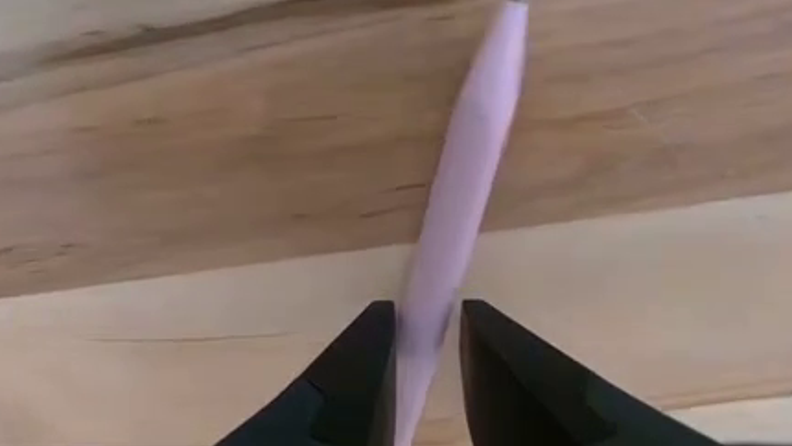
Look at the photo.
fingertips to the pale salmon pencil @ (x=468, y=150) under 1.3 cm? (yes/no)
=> no
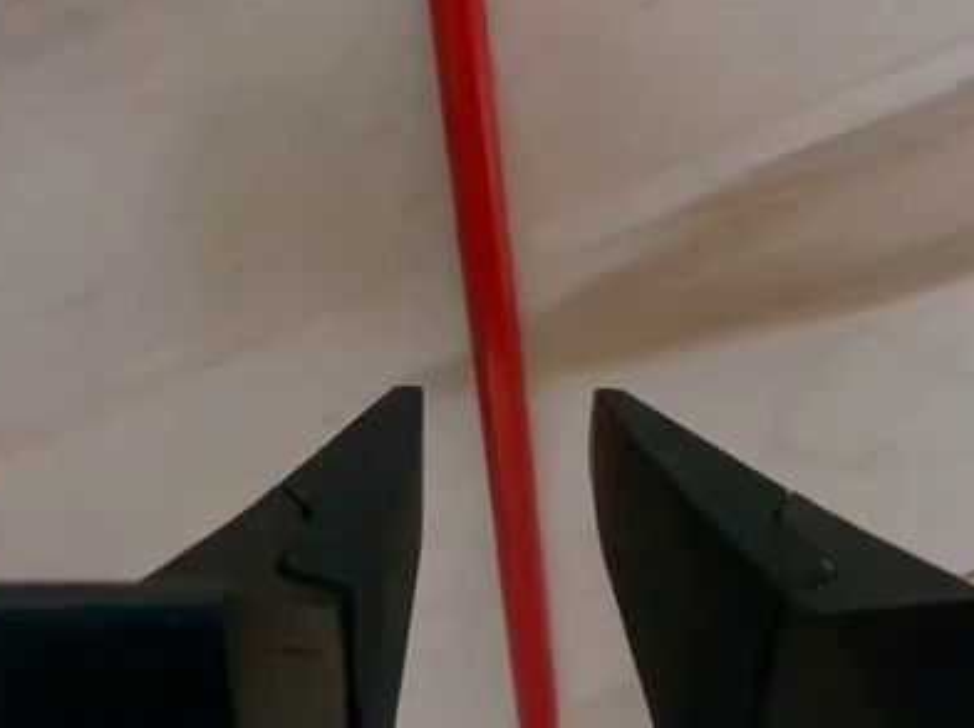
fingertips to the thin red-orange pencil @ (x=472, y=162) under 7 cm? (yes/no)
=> yes
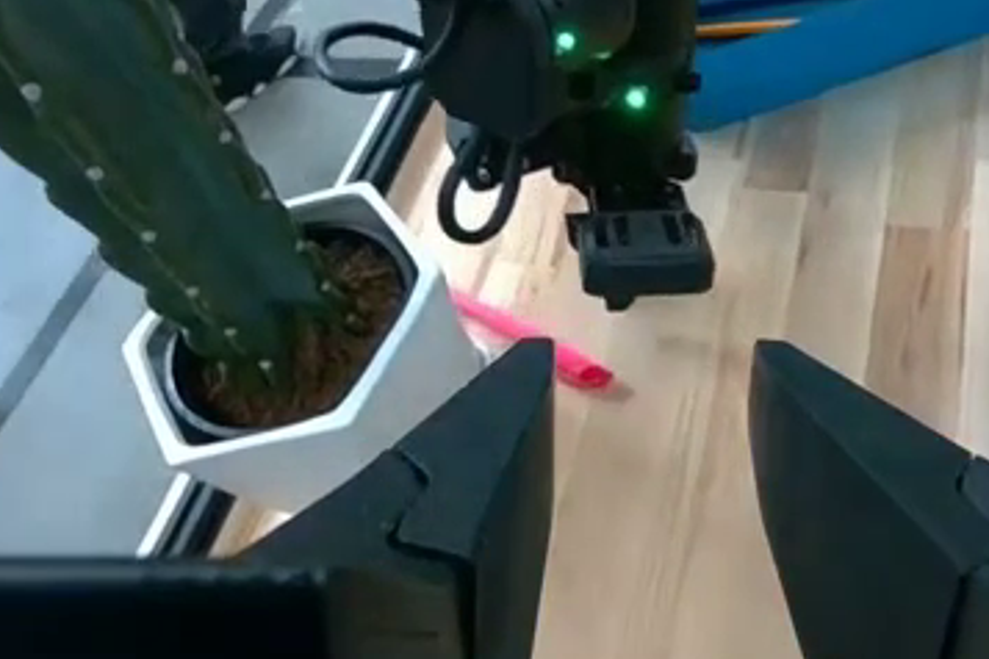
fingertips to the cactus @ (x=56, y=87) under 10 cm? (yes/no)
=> no
